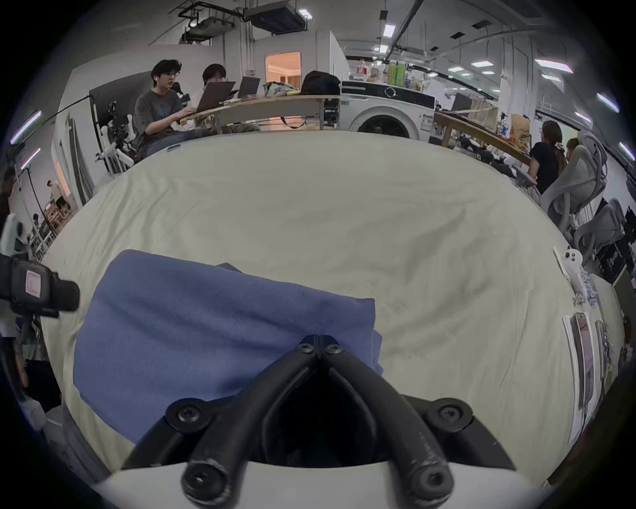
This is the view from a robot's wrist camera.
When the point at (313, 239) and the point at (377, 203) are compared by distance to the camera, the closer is the point at (313, 239).
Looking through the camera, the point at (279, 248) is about 18.7cm away.
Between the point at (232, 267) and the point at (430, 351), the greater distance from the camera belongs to the point at (232, 267).
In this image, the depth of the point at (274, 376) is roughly 6.6cm.
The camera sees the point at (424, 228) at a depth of 21.3cm.
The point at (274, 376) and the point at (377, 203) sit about 24.1cm from each other.
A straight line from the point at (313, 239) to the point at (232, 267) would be 8.7cm long.
